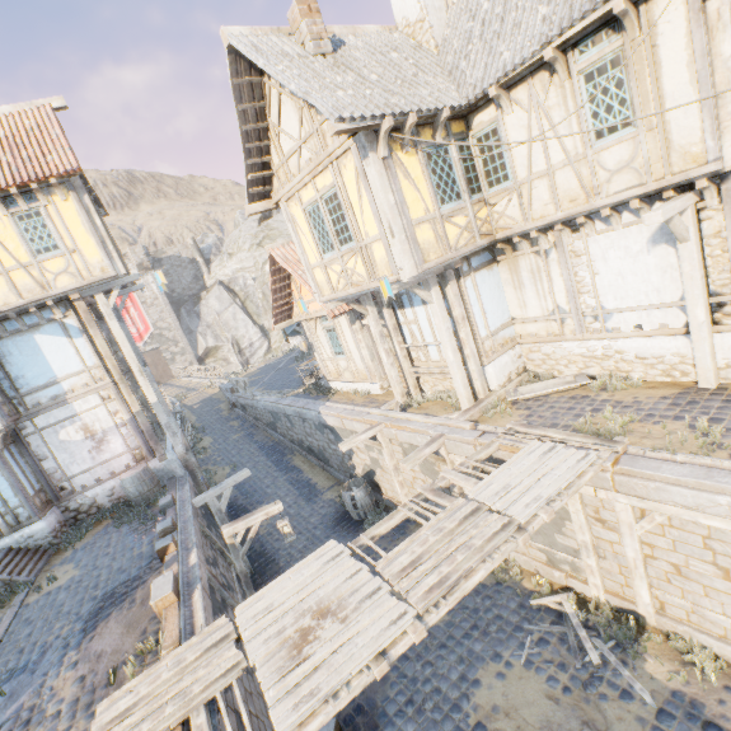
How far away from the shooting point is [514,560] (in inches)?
388

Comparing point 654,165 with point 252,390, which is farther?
point 252,390

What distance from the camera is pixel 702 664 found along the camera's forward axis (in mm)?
6716

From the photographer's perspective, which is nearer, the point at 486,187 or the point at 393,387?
the point at 486,187

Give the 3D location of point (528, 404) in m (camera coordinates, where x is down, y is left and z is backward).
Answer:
(0.99, -4.03, -10.29)

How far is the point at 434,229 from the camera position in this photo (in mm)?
9197

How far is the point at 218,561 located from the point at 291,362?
18196 millimetres

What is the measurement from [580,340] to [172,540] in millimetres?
10901

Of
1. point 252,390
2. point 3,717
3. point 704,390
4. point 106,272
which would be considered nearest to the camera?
point 3,717

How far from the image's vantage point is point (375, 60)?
963 cm

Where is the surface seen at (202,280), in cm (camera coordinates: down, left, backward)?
(-1063, 2046, -5049)

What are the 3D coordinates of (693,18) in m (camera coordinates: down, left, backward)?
(-5.16, -4.87, -6.43)

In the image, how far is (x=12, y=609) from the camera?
920 cm

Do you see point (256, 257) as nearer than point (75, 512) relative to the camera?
No

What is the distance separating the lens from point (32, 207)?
453 inches

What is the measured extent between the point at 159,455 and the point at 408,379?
891cm

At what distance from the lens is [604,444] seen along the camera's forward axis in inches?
291

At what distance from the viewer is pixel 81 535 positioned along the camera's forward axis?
38.7ft

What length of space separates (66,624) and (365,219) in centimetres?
1061

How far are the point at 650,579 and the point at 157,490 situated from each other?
13.1 metres

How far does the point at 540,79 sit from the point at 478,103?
1403 mm

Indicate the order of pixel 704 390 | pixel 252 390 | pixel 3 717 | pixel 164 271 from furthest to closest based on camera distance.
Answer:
pixel 164 271 > pixel 252 390 > pixel 704 390 > pixel 3 717

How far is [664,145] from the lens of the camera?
7261mm
